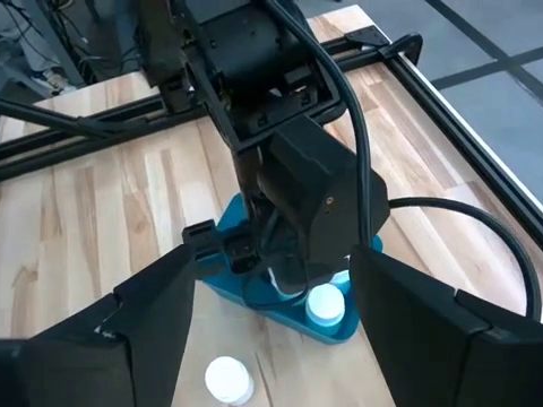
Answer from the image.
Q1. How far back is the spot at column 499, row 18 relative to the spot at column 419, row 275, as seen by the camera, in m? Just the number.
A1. 1.997

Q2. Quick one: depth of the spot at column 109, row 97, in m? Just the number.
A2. 0.687

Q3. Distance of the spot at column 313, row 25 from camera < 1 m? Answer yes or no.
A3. yes

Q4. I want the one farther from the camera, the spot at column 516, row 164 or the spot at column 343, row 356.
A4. spot at column 516, row 164

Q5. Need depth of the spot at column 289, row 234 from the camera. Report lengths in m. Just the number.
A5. 0.290

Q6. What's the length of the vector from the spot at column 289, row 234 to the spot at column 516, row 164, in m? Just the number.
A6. 1.617

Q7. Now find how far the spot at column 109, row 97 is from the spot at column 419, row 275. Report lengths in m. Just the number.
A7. 0.728

